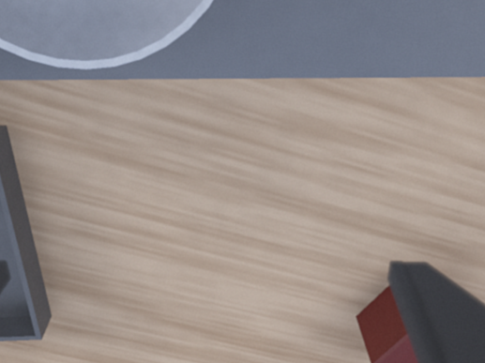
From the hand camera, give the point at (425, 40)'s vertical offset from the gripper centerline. Estimate: 0.5 centimeters up.
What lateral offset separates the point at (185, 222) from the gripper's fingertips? I'd say 2.6 centimeters to the left.
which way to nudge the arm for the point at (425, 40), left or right Right.
